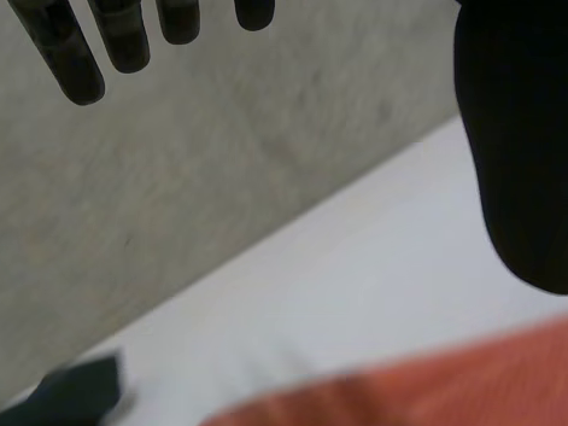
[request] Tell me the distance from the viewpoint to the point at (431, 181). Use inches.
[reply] About 22.5 in.
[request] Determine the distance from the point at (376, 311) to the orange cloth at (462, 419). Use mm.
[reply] About 132 mm.
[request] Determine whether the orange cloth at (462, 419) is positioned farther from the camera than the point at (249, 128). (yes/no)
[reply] No.
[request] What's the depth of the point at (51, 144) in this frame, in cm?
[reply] About 57.9 cm.
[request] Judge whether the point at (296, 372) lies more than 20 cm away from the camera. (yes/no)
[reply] Yes.
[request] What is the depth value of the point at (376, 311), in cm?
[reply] About 37.8 cm.
